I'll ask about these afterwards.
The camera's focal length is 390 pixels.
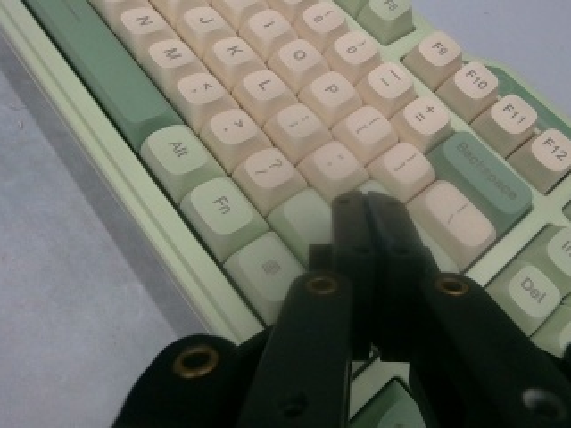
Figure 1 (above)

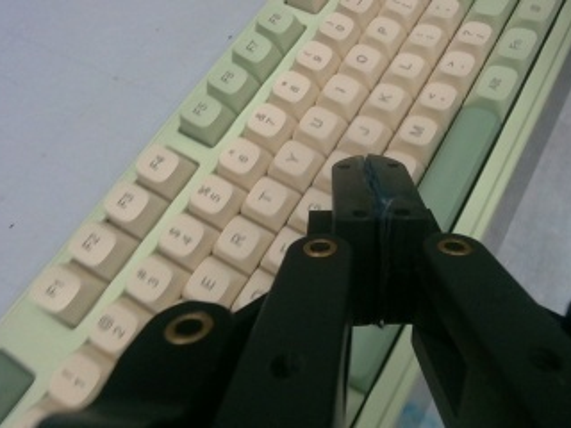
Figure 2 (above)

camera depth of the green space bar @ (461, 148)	14.9 cm
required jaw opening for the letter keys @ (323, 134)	1.7 cm
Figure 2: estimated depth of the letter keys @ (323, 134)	15.7 cm
